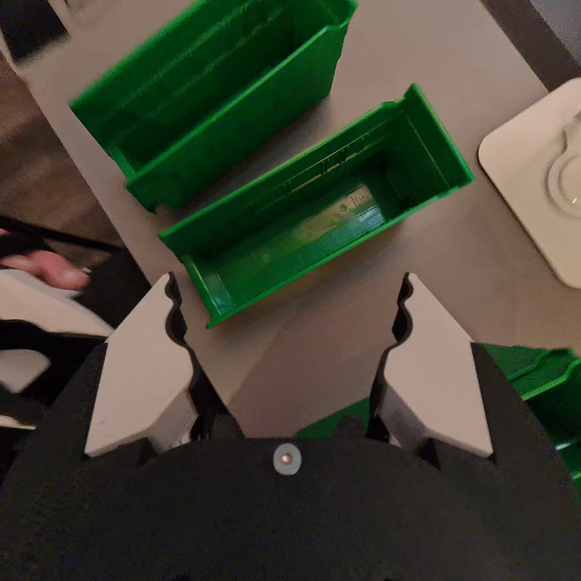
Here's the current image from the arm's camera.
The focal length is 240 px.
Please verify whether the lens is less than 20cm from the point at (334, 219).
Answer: no
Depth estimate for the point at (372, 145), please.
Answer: 27.3cm
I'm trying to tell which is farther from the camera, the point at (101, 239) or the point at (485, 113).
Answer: the point at (101, 239)
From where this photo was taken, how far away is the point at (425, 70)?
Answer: 32.2cm
